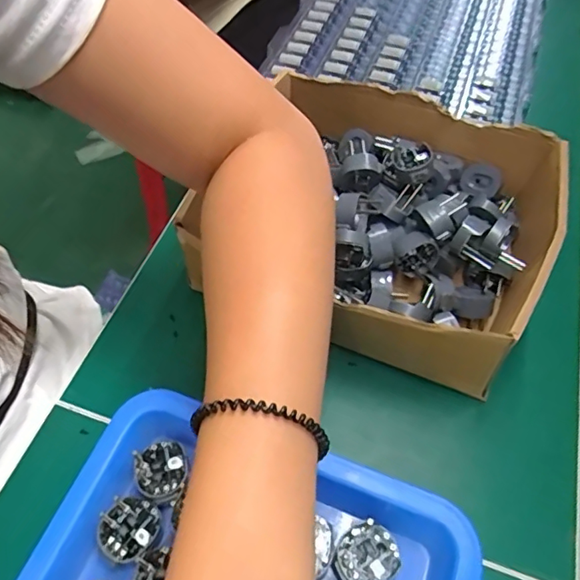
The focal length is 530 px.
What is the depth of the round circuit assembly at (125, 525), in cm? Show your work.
Endpoints: (129, 495), (129, 563)
True span ≈ 3.1 cm
Span in pixels = 563 - 495 = 68 px
Depth = focal length · true span / span in pixels = 530 · 3.1 / 68 = 24.2 cm
